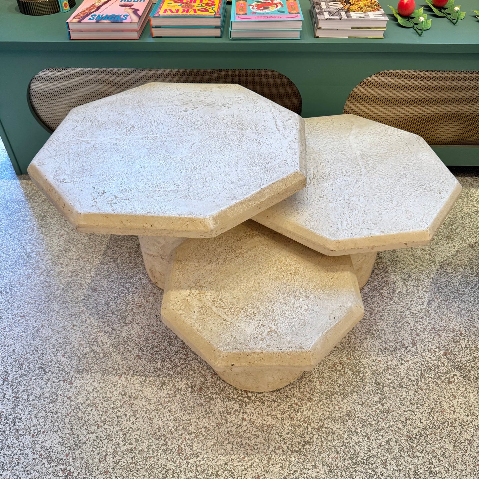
Question: Give me a length estimate for the faux travertine table top @ [172, 159]. In centimetres, please. No need to be exact.
Answer: ~65 centimetres.

Question: Quick one: depth of the faux travertine table top @ [172, 159], in centimetres? No need to be exact.
Answer: ~157 centimetres.

Question: The hardcover book @ [187, 31] — depth, in centimetres? No need to be exact.
Answer: ~189 centimetres.

